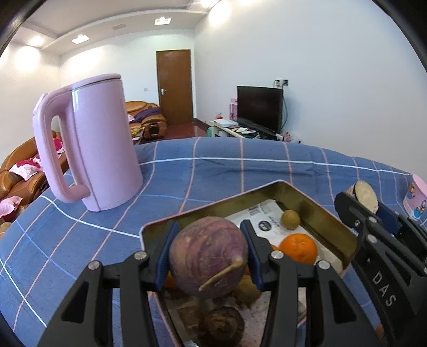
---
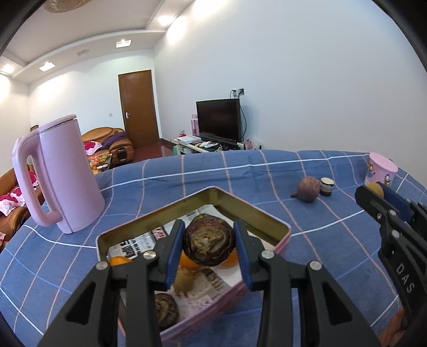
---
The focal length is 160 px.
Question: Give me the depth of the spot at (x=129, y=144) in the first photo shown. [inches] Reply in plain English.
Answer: The distance between the camera and the spot at (x=129, y=144) in the first photo shown comes out to 10.0 inches.

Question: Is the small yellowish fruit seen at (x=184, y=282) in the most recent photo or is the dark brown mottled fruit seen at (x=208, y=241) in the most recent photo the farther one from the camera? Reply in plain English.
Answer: Seen from the camera, of the small yellowish fruit seen at (x=184, y=282) in the most recent photo and the dark brown mottled fruit seen at (x=208, y=241) in the most recent photo the further one is the small yellowish fruit.

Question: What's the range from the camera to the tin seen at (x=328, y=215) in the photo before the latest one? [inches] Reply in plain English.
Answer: The tin seen at (x=328, y=215) in the photo before the latest one sits 6.1 inches from the camera.

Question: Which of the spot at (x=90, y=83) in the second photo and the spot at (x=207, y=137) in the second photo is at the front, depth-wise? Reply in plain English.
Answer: The nearer to the camera, of the spot at (x=90, y=83) in the second photo and the spot at (x=207, y=137) in the second photo, is the spot at (x=207, y=137) in the second photo.

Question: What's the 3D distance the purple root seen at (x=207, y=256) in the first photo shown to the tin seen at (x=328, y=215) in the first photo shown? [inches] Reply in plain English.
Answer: The real-world distance between the purple root seen at (x=207, y=256) in the first photo shown and the tin seen at (x=328, y=215) in the first photo shown is approximately 6.6 inches.

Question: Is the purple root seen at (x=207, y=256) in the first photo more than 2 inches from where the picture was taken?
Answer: yes

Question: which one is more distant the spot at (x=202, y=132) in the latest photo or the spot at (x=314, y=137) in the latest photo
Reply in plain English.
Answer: Between the spot at (x=202, y=132) in the latest photo and the spot at (x=314, y=137) in the latest photo, the greater distance from the camera belongs to the spot at (x=202, y=132) in the latest photo.

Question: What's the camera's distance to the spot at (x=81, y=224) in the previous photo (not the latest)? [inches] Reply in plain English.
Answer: The spot at (x=81, y=224) in the previous photo (not the latest) appears at a camera distance of 7.9 inches.

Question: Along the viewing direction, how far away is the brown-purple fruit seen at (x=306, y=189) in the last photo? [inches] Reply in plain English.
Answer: The camera is separated from the brown-purple fruit seen at (x=306, y=189) in the last photo by 10.3 inches.

